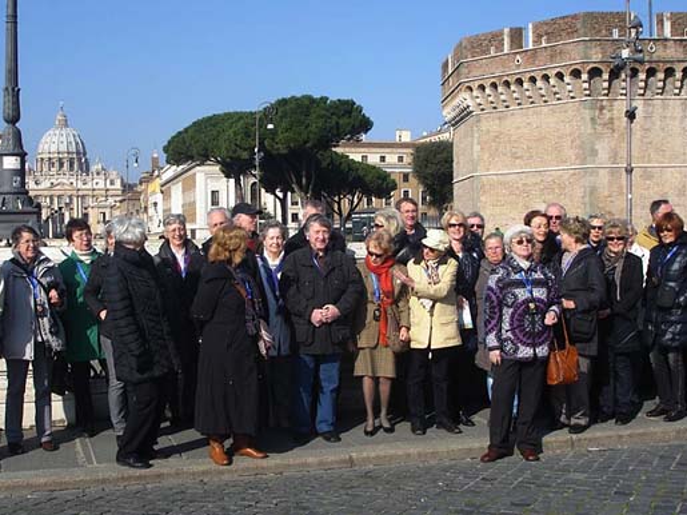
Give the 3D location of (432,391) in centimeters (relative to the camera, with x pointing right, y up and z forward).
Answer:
(70, -105, 759)

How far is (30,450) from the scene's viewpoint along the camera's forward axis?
6630mm

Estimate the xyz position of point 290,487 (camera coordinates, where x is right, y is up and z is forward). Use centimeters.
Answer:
(-33, -141, 592)

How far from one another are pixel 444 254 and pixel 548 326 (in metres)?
0.98

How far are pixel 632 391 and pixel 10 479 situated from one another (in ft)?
15.4

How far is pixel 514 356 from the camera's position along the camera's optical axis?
6.36 m

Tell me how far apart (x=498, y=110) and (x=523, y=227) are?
2581cm

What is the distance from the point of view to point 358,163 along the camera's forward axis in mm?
63001

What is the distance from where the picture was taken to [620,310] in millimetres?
7366

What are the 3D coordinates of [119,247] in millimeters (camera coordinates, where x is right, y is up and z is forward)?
(-1406, 63, 6072)

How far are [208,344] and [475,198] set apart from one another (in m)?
27.1

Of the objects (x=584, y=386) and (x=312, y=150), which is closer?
(x=584, y=386)

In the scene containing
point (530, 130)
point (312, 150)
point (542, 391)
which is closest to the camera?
point (542, 391)

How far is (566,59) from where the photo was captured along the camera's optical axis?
96.8 feet

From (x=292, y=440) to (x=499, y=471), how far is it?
1556mm

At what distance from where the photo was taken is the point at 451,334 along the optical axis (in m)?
7.02

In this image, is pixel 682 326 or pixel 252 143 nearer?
pixel 682 326

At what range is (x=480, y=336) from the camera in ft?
23.1

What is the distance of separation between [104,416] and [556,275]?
11.9 feet

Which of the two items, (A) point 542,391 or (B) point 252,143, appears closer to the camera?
(A) point 542,391

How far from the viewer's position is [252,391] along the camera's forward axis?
625 centimetres

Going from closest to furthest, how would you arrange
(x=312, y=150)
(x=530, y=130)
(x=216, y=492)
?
(x=216, y=492), (x=530, y=130), (x=312, y=150)

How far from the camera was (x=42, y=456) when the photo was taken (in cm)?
646
